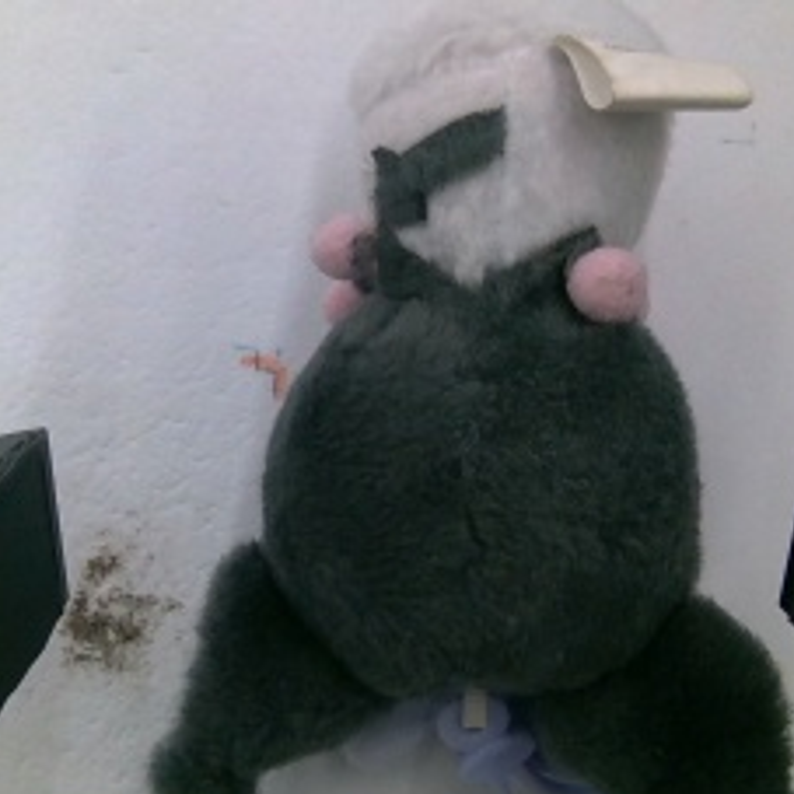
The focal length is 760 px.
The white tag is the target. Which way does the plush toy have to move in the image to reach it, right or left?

right

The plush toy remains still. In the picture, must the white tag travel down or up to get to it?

down

